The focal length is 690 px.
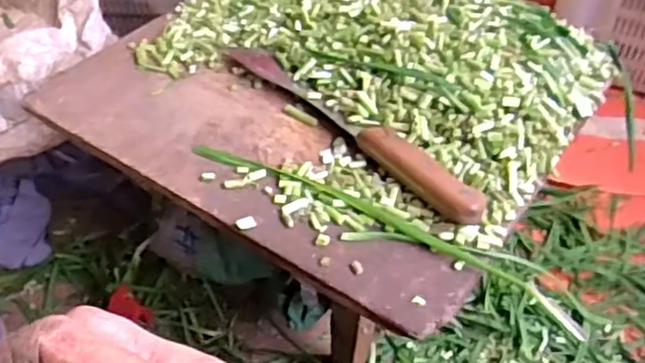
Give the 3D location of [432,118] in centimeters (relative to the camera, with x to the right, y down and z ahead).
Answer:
(9.2, -5.3, 57.6)

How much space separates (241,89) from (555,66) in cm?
28.1

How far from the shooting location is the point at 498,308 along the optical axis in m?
0.85

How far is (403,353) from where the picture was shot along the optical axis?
83.5 centimetres

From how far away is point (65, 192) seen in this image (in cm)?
102.6

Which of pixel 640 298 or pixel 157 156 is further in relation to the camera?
pixel 640 298

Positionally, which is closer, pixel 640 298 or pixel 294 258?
pixel 294 258

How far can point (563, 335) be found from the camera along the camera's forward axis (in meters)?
0.84

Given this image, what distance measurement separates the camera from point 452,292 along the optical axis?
1.583ft

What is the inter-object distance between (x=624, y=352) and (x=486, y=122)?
0.45 meters

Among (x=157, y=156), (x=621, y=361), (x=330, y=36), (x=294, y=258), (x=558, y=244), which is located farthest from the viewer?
(x=558, y=244)

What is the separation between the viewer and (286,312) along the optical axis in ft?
2.43

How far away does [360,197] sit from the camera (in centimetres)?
53.3

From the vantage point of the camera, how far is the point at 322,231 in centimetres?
51.5

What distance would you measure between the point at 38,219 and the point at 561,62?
0.72m

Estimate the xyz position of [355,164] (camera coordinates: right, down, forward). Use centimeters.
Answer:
(2.7, -1.4, 56.2)

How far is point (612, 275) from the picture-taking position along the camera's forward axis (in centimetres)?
91.3

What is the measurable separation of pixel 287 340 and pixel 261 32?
40.2 cm

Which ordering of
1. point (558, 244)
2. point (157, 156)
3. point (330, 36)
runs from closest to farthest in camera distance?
point (157, 156), point (330, 36), point (558, 244)

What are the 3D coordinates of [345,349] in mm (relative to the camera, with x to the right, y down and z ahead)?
(25, 186, 756)

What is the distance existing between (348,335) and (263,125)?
0.884ft

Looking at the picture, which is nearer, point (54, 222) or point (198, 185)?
point (198, 185)

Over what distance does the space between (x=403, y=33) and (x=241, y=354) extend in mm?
452
